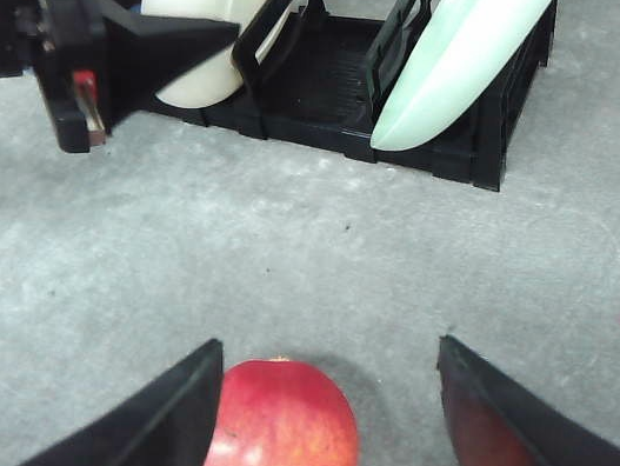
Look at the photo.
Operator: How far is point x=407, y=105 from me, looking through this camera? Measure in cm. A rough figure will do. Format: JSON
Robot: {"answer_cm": 24}
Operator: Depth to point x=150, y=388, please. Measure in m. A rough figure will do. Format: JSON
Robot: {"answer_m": 0.10}
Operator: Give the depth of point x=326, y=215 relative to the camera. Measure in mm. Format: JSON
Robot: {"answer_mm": 344}
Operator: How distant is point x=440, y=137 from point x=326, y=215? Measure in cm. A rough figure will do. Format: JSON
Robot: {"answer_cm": 9}
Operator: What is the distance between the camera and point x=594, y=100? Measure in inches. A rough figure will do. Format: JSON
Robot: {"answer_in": 13}
